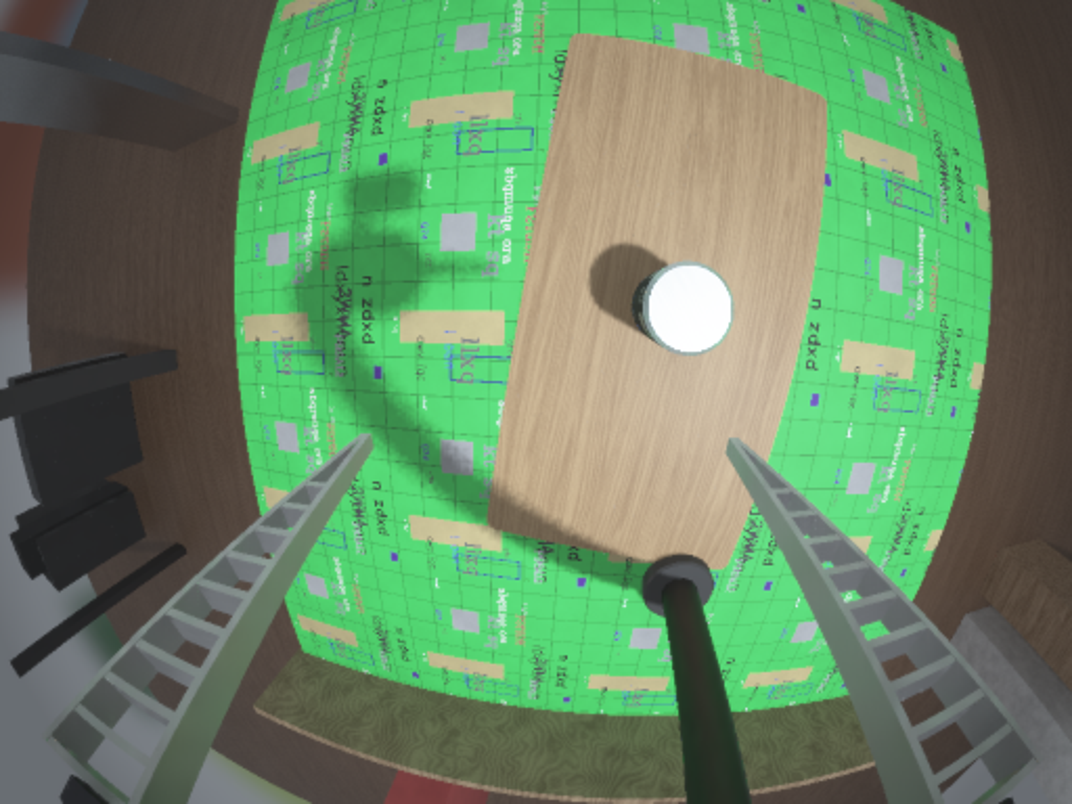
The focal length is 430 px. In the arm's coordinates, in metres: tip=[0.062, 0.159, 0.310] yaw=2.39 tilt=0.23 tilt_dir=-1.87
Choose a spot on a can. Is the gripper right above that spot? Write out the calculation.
Can: pixel (683, 308)
Spot straight below the gripper: (582, 342)
Error right in the picture ≈ 0.080 m
Error up in the picture ≈ 0.039 m
Picture right, in the arm's axes = (cos(yaw), sin(yaw)) = (cos(2.39), sin(2.39)) = (-0.731, 0.683)
Picture up, in the arm's axes = (-sin(yaw), cos(yaw)) = (-0.683, -0.731)
Move = error right × picture right + error up × picture up = 0.080 × (-0.731, 0.683) + 0.039 × (-0.683, -0.731) = (-0.085, 0.026) m
Goal = tip + move = (0.062, 0.159) + (-0.085, 0.026) = (-0.023, 0.185) m
Length of the move = √((-0.085)² + 0.026²) = 0.089 m
Lined up (within 0.02 m)? 0.089 ≥ 0.02, so no
